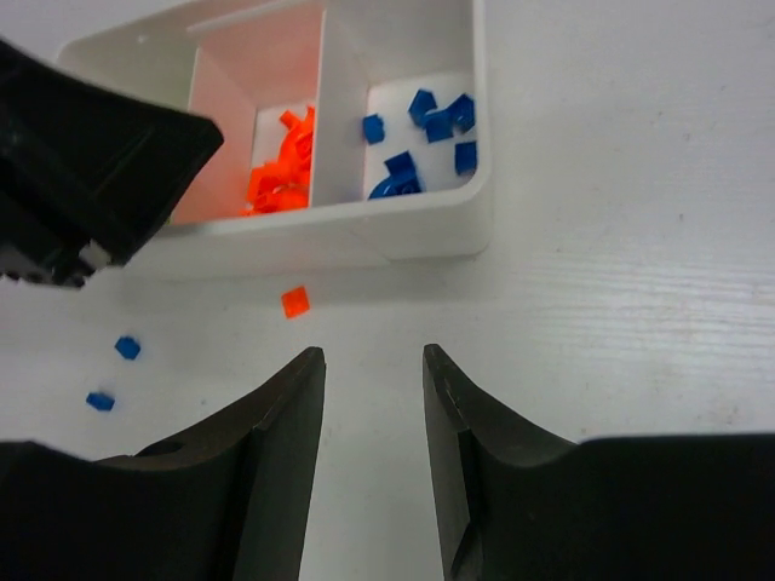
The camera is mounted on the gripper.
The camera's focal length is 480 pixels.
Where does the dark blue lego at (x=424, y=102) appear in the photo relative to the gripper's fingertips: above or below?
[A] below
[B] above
B

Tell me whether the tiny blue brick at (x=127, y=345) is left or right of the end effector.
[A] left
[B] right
A

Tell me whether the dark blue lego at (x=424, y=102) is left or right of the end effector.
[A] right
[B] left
A

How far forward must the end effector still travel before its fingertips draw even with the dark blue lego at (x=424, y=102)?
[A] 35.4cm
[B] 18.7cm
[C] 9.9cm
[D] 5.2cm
B

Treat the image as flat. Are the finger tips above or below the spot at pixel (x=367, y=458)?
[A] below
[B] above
B

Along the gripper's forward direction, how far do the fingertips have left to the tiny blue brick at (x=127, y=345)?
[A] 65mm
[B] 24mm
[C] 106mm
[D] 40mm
C

